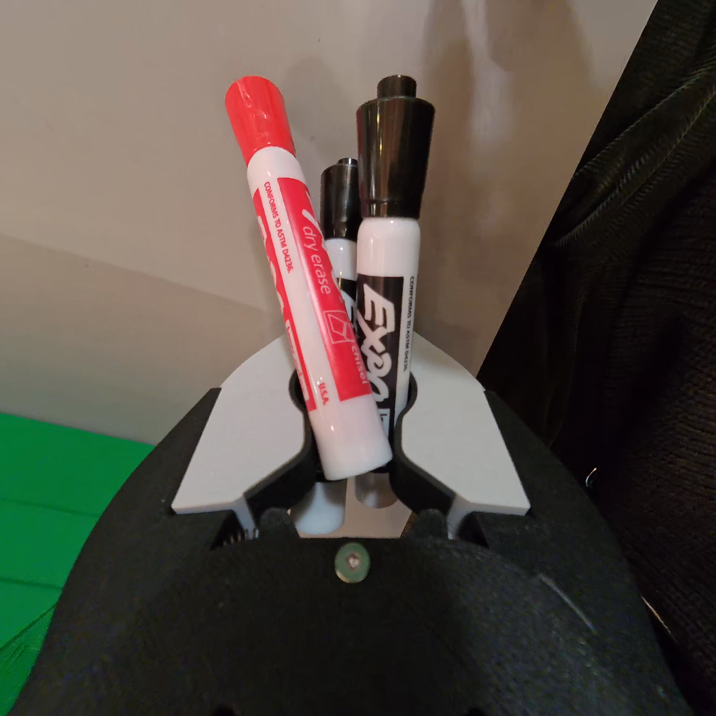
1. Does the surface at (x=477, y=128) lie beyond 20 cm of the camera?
no
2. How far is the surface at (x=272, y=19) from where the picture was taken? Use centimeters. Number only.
10.8
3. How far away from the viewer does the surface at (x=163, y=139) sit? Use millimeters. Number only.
119
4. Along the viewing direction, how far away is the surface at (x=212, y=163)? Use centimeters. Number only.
12.2
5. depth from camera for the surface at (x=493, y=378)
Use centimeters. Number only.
22.4
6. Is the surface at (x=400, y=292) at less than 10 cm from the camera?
yes
